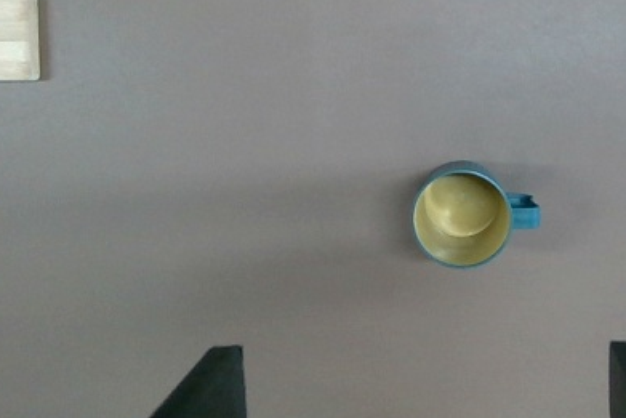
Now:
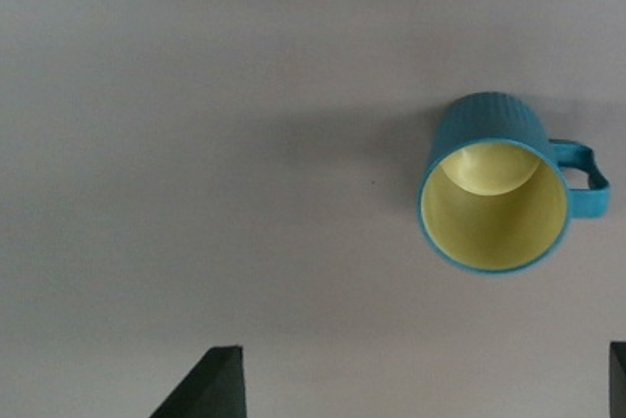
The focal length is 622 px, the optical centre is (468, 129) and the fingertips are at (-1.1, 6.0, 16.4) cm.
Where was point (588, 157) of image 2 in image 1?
[528, 200]
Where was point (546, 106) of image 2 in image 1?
[499, 169]
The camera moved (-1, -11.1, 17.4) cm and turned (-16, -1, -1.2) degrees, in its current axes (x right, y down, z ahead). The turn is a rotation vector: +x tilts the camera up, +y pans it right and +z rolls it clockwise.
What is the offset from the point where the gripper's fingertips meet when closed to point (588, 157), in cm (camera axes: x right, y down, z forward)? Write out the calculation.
Match in image 1: (528, 200)
Lens distortion: small
Without the rotation = (528, 200) rotated by (16, 1, 1.2) degrees = (540, 26)
Parallax in y = 26 - 157 = -131 px
Pixels from centre = 26 - 129 = -103 px
Depth = (focal length * move down - pixels from centre * move ahead) / parallax = (622 * (-11.1) - (-103) * 17.4) / (-131) = (-6904.2 - (-1792.2)) / (-131) = -5112 / (-131) = 39.0 cm
Right of the camera = (x - centre x) * depth / focal length = (588 - 468) * 39.0 / 622 = 7.5 cm
Down from the camera = (y - centre y) * depth / focal length = (157 - 129) * 39.0 / 622 = 1.8 cm
From the fingertips = (right, down, depth) - fingertips = (7.5, 1.8, 39.0) - (-1.1, 6.0, 16.4) = (8.6, -4.2, 22.6) cm
If I closed now, would that point be between the fingertips? no
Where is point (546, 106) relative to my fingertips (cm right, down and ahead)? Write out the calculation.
Match in image 1: (499, 169)
Lens distortion: small
Without the rotation = (499, 169) rotated by (16, 1, 1.2) degrees = (512, -6)
Parallax in y = -6 - 106 = -112 px
Pixels from centre = -6 - 129 = -135 px
Depth = (focal length * move down - pixels from centre * move ahead) / parallax = (622 * (-11.1) - (-135) * 17.4) / (-112) = (-6904.2 - (-2349)) / (-112) = -4555.2 / (-112) = 40.7 cm
Right of the camera = (x - centre x) * depth / focal length = (546 - 468) * 40.7 / 622 = 5.1 cm
Down from the camera = (y - centre y) * depth / focal length = (106 - 129) * 40.7 / 622 = -1.5 cm
From the fingertips = (right, down, depth) - fingertips = (5.1, -1.5, 40.7) - (-1.1, 6.0, 16.4) = (6.2, -7.5, 24.3) cm
If I closed now, would that point be between the fingertips? no
